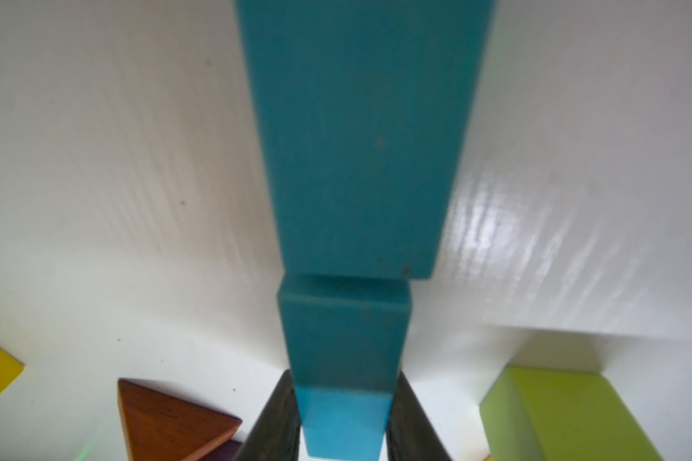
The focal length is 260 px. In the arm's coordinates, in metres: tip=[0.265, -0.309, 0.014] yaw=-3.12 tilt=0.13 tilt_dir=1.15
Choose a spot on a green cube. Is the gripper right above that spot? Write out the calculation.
Green cube: pixel (570, 421)
Spot straight below the gripper: (343, 383)
Offset right in the image: about 0.065 m
Offset up in the image: about 0.013 m, after correcting for the viewing angle (in raw pixels, the point is below the landing spot)
Image right, in the arm's axes = (cos(yaw), sin(yaw)) = (cos(-3.12), sin(-3.12)) = (-1.000, -0.022)
Image up, in the arm's axes = (-sin(yaw), cos(yaw)) = (0.022, -1.000)
Move = offset right * image right + offset up * image up = 0.065 * (-1.000, -0.022) + 0.013 * (0.022, -1.000) = (-0.065, -0.014) m
New position = tip + move = (0.265, -0.309) + (-0.065, -0.014) = (0.200, -0.323) m
Length of the move = sqrt((-0.065)^2 + (-0.014)^2) = 0.066 m
Lined up (within 0.02 m)? 0.066 >= 0.02, so no
